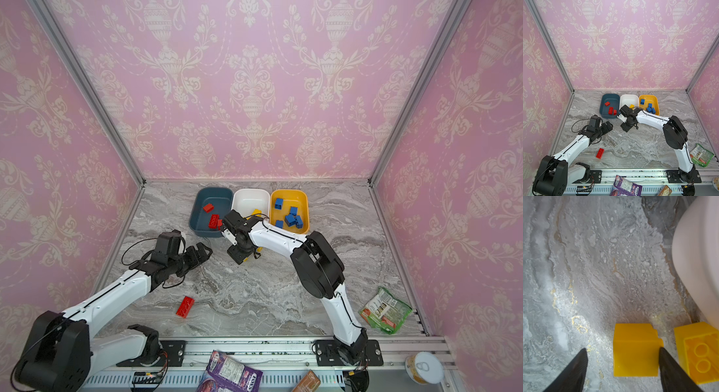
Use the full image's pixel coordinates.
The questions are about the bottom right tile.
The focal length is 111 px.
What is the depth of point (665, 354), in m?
0.083
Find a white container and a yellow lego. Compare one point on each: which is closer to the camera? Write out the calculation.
White container: at (710, 281), depth ≈ 5.0 cm
Yellow lego: at (635, 348), depth ≈ 9.0 cm
Compare the depths: 5.0 < 9.0
Answer: white container
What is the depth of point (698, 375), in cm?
10.4
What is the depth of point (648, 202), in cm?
10.1
